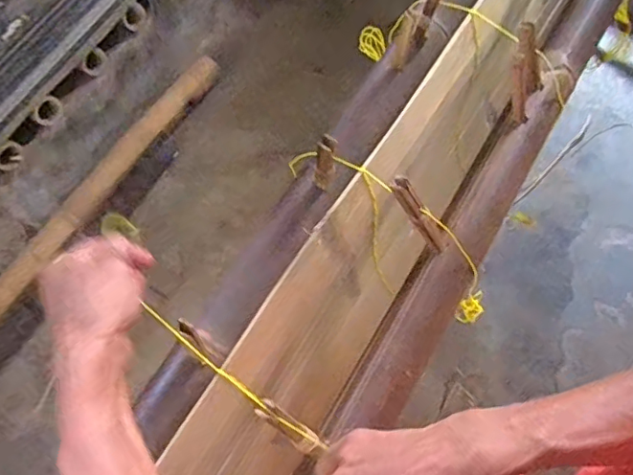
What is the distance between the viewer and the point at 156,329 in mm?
1249

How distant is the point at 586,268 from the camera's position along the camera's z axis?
1294mm

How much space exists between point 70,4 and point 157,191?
0.458 meters

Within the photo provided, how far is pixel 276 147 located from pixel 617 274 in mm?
981

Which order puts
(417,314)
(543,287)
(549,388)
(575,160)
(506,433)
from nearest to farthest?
(506,433) → (417,314) → (549,388) → (543,287) → (575,160)

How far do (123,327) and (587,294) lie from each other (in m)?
1.210

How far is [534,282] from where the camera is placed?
50.39 inches

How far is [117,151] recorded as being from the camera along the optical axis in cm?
153.9

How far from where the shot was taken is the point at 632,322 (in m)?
1.214

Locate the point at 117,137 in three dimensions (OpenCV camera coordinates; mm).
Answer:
(-533, -267, 1549)

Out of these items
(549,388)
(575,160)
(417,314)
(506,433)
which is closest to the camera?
(506,433)

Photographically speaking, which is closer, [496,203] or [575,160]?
[496,203]

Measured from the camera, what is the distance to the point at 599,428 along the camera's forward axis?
0.288 m

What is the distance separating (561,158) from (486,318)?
50.3cm

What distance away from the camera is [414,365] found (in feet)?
1.371

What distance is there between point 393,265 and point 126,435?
1.181 ft

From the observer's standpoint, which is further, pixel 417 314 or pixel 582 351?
pixel 582 351

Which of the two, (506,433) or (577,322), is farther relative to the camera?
(577,322)

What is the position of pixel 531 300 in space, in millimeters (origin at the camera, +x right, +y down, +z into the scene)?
(525, 154, 1260)

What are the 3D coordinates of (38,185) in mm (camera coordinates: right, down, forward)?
(-677, -123, 1415)

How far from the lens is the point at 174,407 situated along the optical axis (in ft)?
1.438

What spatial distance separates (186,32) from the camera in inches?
60.82

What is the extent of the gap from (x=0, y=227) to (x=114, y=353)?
1.238m
